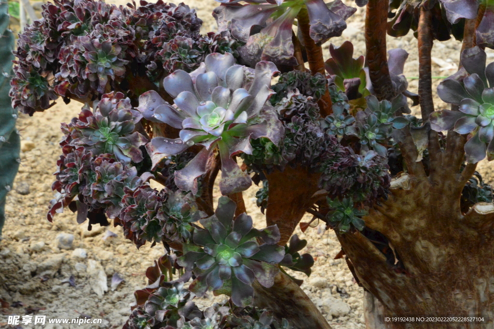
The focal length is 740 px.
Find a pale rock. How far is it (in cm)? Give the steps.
Pixel: (97, 278)
Opposite edges: (91, 259), (102, 295)
Size in the image = √((102 - 91)² + (295 - 259)²) = 38 px
Real size ≈ 7.1 cm
Depth = focal length · real size / size in the image = 740 · 7.1 / 38 = 138.3 cm
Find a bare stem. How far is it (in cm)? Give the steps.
Pixel: (314, 59)
Opposite edges: (302, 9), (328, 115)
Size in the image = √((328 - 302)² + (115 - 9)²) = 109 px
Real size ≈ 14.5 cm
Depth = focal length · real size / size in the image = 740 · 14.5 / 109 = 98.4 cm
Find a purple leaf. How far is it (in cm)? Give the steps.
Pixel: (242, 18)
Opposite edges: (216, 22), (278, 8)
Size in the image = √((278 - 216)² + (22 - 8)²) = 64 px
Real size ≈ 7.7 cm
Depth = focal length · real size / size in the image = 740 · 7.7 / 64 = 89.0 cm
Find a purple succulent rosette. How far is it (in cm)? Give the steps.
Pixel: (213, 118)
Opposite edges: (153, 167), (272, 64)
Size in the image = √((272 - 153)² + (167 - 64)²) = 157 px
Real size ≈ 17.8 cm
Depth = focal length · real size / size in the image = 740 · 17.8 / 157 = 83.9 cm
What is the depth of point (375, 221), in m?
1.040
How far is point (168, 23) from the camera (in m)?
0.970
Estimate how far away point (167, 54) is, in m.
0.948
